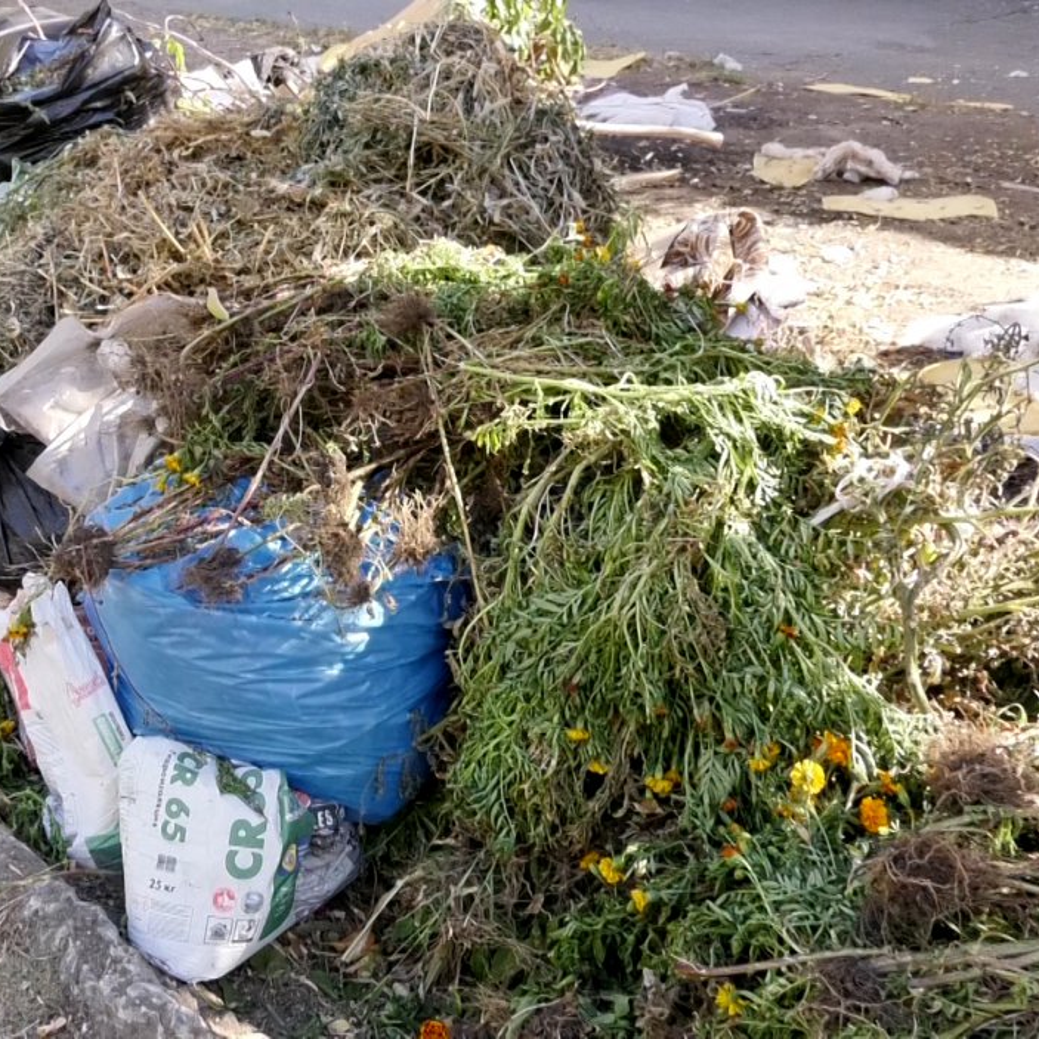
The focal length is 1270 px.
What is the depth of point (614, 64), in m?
7.20
